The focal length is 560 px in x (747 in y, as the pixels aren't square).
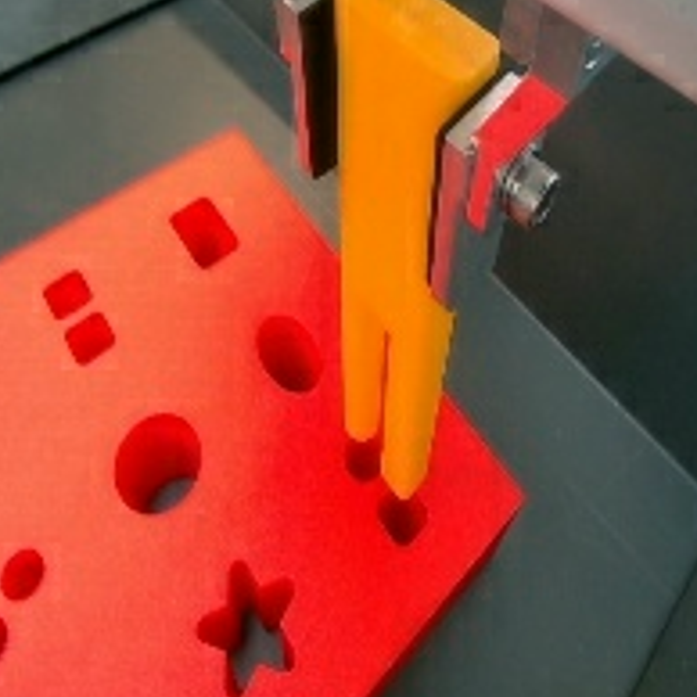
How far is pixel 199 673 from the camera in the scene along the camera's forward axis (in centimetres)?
20.9

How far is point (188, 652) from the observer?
0.695ft

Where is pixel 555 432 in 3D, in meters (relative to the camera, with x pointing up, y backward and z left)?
(-0.036, -0.318, -0.118)

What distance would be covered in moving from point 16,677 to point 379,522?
13.8 centimetres

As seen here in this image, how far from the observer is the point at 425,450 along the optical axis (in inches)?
7.93

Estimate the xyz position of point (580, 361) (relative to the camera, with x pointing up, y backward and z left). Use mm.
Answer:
(-6, -340, -142)

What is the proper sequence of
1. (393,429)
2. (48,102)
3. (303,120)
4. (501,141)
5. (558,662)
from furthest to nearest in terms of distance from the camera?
1. (48,102)
2. (558,662)
3. (393,429)
4. (303,120)
5. (501,141)

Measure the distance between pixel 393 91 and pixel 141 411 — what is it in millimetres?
178

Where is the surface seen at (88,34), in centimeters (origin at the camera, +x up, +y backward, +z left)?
(18.8, -44.2, 20.8)

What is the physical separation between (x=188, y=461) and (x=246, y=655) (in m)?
0.072

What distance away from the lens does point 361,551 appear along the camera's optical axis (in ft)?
0.760

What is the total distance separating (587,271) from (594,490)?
0.305ft

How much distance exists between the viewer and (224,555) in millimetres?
227

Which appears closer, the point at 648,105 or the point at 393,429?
the point at 393,429

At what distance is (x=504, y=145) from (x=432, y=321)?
2.33 inches

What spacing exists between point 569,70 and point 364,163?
58 millimetres

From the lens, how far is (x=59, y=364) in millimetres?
260

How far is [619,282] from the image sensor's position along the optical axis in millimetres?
307

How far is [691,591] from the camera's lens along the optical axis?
275mm

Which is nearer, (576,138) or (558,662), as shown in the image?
(558,662)

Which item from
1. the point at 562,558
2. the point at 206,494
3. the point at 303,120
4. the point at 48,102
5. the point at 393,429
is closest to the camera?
the point at 303,120

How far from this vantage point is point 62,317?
0.943ft

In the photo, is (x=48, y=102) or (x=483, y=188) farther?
(x=48, y=102)
